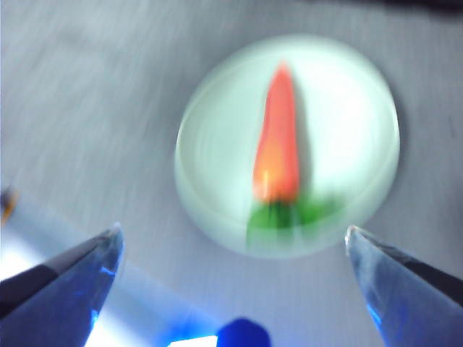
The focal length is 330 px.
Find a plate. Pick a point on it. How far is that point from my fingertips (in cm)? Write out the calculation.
Where the fingertips would meet: pixel (237, 235), depth ≈ 13.4 cm
Plate: pixel (348, 123), depth ≈ 29.0 cm
Forward = object depth - fingertip depth = 29.0 - 13.4 = 15.6 cm
Right of the fingertips ≈ 9.9 cm
Down from the fingertips ≈ -7.0 cm
Straight-line distance = √(forward² + right² + down²) = √(15.6² + 9.9² + (-7.0)²) = 19.8 cm
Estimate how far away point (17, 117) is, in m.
0.469
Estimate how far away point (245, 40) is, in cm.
36.2
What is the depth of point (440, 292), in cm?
6.6
